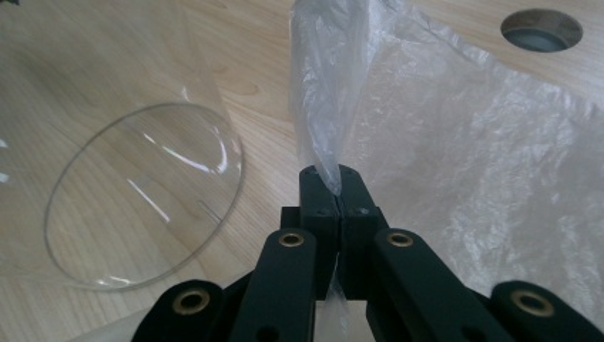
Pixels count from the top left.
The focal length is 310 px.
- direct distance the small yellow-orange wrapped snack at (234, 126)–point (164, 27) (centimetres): Not in frame.
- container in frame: Yes.
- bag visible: Yes.
